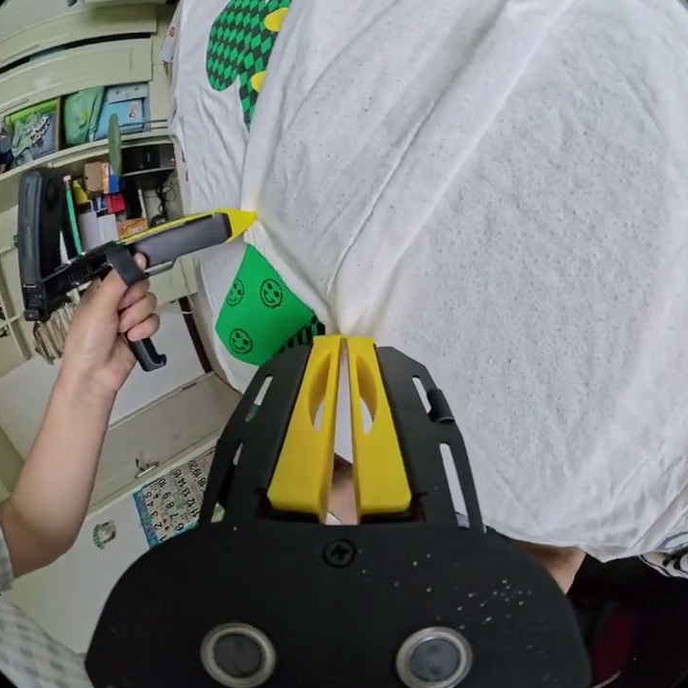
Is the spot at pixel x=409, y=438 more distant from the camera than 5 in? (Y/N)
N
the depth at the spot at pixel x=451, y=324? I need it in inches. Number only.
5.0
Camera distance of the spot at pixel x=286, y=543? I need it in inches. Number only.
1.8
distance from camera to the spot at pixel x=237, y=154? I need it in inches. Number only.
7.1
Find the distance between the spot at pixel x=286, y=543 and the spot at pixel x=540, y=523. I need it in inches. Number only.
6.9
Please compare the spot at pixel x=540, y=523 and the spot at pixel x=574, y=273 and say which is nearer to the camera.
spot at pixel x=574, y=273
